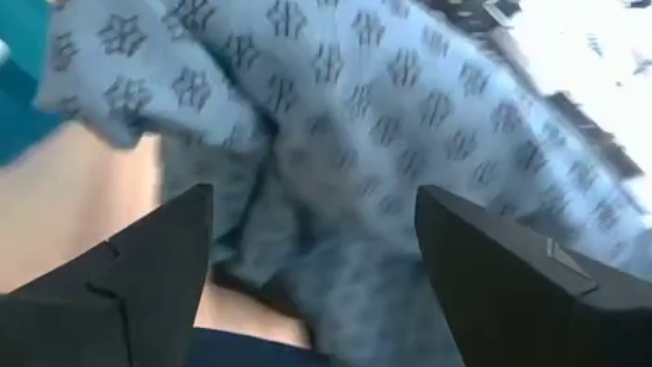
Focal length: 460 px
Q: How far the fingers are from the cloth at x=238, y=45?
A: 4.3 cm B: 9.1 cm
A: A: 4.3 cm
